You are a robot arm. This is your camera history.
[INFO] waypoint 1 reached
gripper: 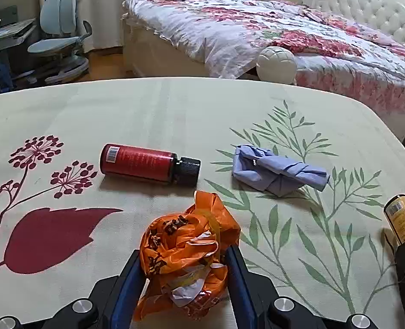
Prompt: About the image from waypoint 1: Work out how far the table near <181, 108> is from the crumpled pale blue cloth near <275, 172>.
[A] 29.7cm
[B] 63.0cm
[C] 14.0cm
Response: C

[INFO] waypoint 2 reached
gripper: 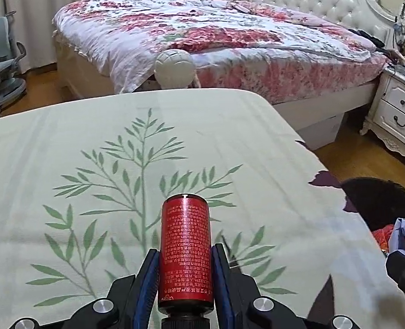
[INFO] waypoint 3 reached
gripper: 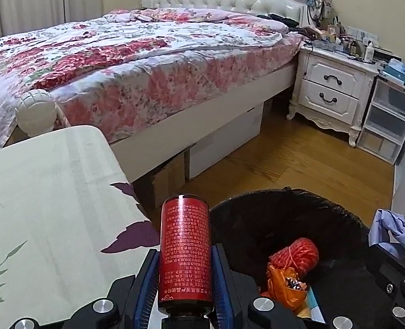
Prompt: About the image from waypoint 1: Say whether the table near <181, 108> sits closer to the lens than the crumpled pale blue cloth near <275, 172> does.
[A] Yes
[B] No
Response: B

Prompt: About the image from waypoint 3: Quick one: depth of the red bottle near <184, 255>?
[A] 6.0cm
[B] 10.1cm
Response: B

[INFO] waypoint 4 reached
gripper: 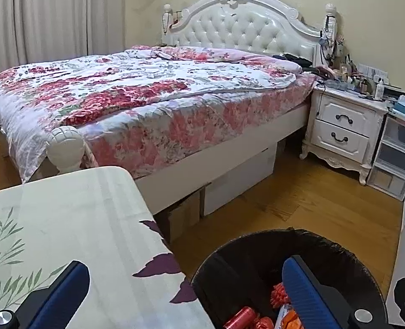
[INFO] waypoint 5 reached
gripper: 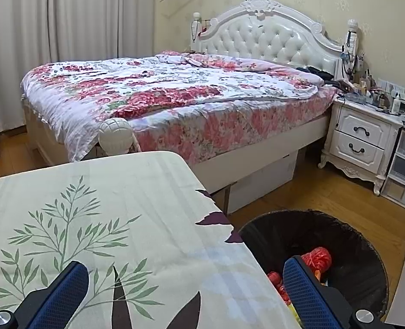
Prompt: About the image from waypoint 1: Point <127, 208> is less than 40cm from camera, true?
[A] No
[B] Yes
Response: B

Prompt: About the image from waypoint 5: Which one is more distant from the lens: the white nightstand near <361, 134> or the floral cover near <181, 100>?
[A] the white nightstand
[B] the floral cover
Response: A

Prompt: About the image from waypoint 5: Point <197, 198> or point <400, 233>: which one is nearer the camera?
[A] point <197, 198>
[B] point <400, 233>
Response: A

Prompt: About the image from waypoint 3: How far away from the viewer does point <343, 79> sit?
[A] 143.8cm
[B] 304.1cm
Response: A

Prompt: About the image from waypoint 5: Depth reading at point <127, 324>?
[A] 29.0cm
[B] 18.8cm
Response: B

